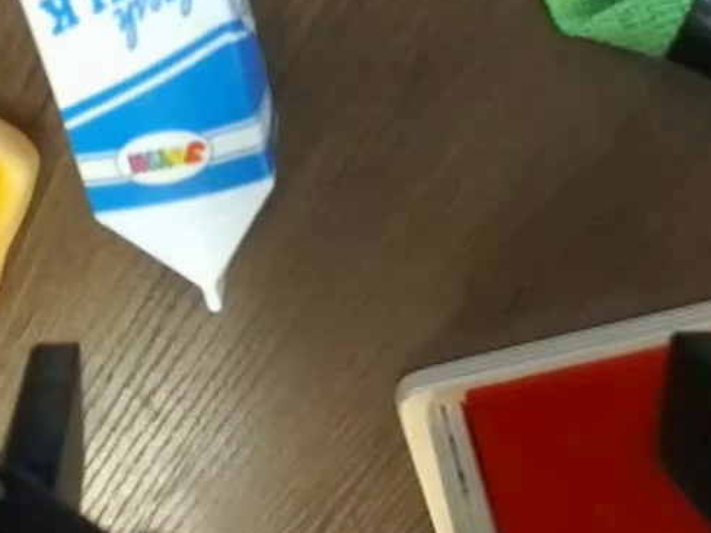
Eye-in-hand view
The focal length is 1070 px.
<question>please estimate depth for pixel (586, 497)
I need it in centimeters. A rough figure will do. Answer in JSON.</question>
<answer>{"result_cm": 25}</answer>
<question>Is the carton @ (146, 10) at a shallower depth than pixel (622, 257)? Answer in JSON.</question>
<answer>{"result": true}</answer>
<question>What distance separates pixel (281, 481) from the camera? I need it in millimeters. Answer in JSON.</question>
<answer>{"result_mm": 309}</answer>
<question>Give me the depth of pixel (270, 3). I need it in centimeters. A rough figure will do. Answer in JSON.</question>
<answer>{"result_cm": 24}</answer>
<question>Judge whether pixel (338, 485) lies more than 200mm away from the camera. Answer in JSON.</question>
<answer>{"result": true}</answer>
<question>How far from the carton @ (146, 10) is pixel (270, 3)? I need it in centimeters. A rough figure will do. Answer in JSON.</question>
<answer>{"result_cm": 4}</answer>
